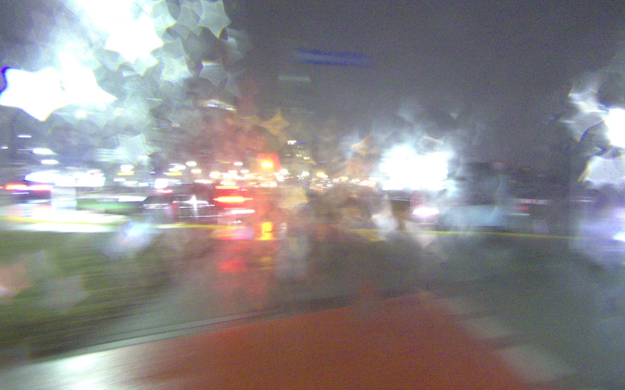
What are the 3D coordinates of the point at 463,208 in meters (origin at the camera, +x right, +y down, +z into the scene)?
(5.61, 0.49, 12.53)

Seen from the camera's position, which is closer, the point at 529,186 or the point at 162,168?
the point at 162,168

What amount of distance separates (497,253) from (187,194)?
10.6 meters

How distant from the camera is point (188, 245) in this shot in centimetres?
723

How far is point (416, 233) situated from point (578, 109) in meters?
4.96

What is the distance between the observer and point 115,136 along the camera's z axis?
112 ft

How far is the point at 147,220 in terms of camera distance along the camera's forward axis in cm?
1227

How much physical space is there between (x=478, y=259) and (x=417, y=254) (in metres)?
1.20

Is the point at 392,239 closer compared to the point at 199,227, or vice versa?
the point at 392,239

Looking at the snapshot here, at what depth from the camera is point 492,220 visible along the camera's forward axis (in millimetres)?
12484

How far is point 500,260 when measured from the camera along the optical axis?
245 inches

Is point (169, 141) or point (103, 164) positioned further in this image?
point (103, 164)

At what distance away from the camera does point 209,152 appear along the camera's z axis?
44192mm

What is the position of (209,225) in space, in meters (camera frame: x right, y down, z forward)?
(-3.52, 1.01, 11.85)

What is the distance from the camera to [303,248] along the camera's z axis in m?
7.67

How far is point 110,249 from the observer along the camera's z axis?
6297 mm

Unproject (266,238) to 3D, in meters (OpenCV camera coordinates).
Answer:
(-1.14, 1.07, 8.68)

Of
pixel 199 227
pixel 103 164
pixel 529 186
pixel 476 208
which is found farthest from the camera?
pixel 529 186

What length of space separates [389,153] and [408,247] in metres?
10.6

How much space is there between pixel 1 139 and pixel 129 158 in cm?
1426

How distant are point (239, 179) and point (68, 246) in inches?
996

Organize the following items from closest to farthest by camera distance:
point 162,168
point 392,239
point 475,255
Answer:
point 475,255, point 392,239, point 162,168

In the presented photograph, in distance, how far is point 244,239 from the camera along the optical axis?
848 cm
